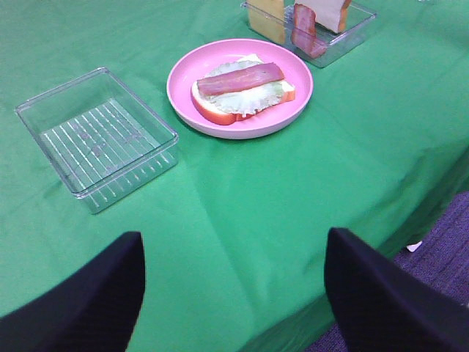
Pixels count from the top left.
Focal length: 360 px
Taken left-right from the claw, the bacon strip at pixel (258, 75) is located 1.7 in right.
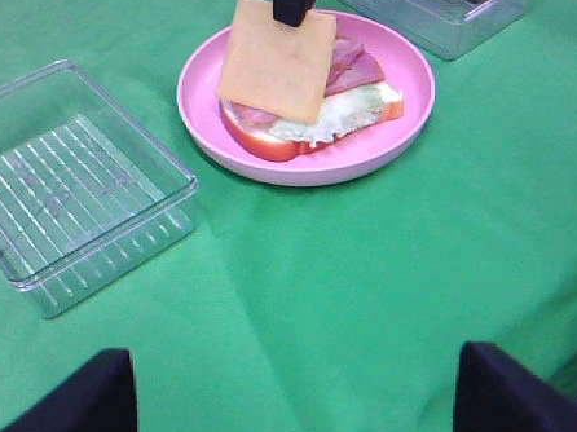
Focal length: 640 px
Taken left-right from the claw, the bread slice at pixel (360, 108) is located 2.4 in right.
